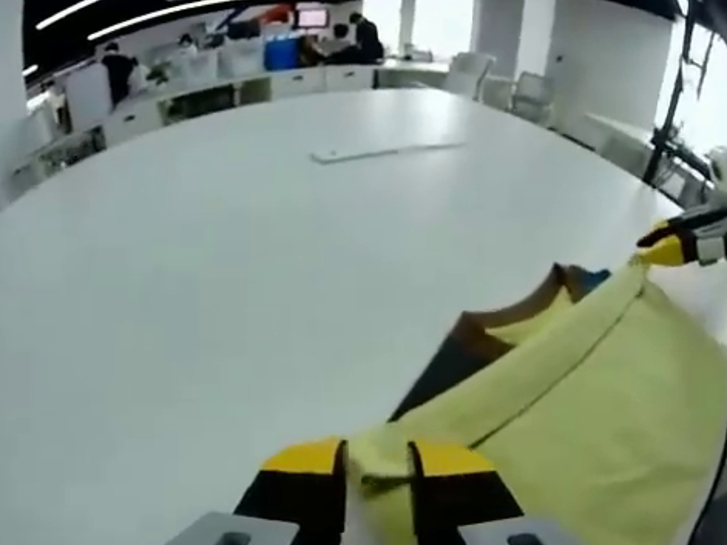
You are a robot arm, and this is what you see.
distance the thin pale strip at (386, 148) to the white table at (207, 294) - 0.370 metres
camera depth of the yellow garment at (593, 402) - 0.161 metres
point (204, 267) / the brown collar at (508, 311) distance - 0.253 metres
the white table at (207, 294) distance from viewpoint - 0.238 metres
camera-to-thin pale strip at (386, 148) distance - 0.496 metres
